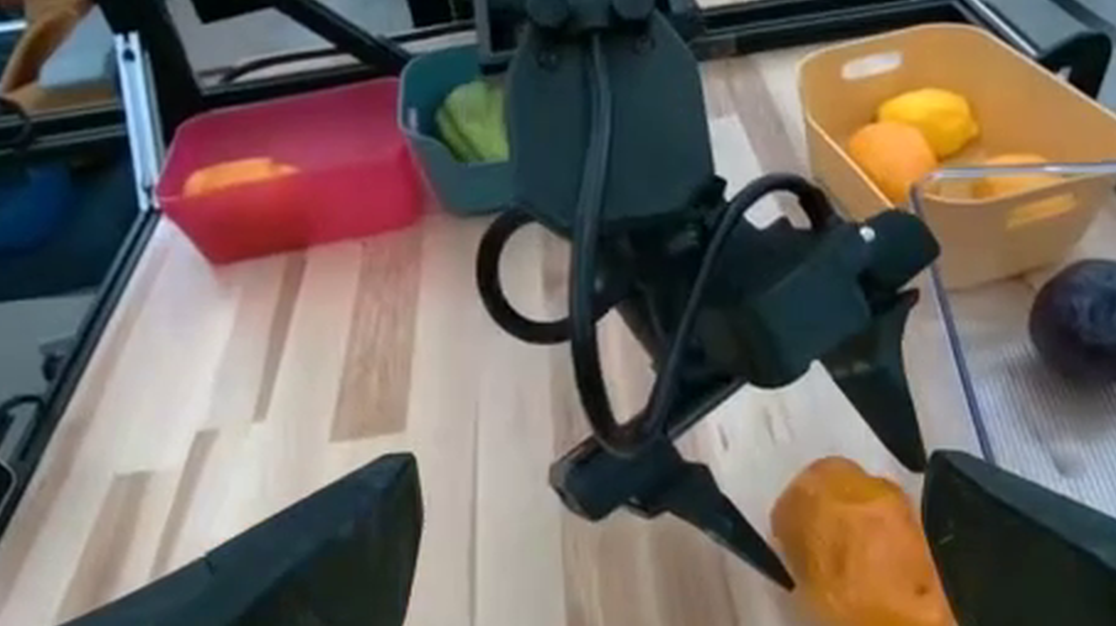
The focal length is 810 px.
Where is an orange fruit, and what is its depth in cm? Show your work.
Location: (888, 149)
Edges: (870, 176), (921, 133)
Apparent size = √((921 − 870)² + (176 − 133)²) = 67 px
Physical size ≈ 4.5 cm
Depth = focal length × physical size ÷ apparent size = 810 × 4.5 ÷ 67 = 54.4 cm
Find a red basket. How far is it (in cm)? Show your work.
Location: (351, 198)
Edges: (157, 198), (409, 151)
Apparent size = √((409 − 157)² + (198 − 151)²) = 256 px
Physical size ≈ 18.2 cm
Depth = focal length × physical size ÷ apparent size = 810 × 18.2 ÷ 256 = 57.6 cm
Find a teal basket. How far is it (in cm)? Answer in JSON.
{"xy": [471, 188], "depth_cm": 59.5}
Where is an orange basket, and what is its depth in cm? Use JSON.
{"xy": [1008, 235], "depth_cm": 46.2}
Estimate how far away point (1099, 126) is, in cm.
48.6
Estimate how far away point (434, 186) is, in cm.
60.2
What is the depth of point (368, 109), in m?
0.67
